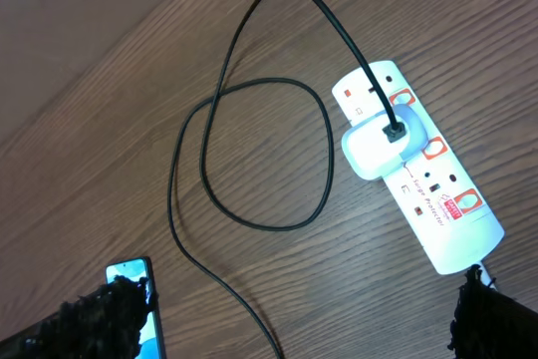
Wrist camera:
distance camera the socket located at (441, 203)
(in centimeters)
28.1 cm.

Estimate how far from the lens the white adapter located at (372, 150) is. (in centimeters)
27.5 cm.

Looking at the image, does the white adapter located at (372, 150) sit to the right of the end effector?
Yes.

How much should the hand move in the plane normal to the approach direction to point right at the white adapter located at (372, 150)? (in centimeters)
Right: 5.7 cm and down: 2.1 cm.

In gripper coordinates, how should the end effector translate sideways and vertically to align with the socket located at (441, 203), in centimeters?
Right: 11.9 cm and down: 6.6 cm.

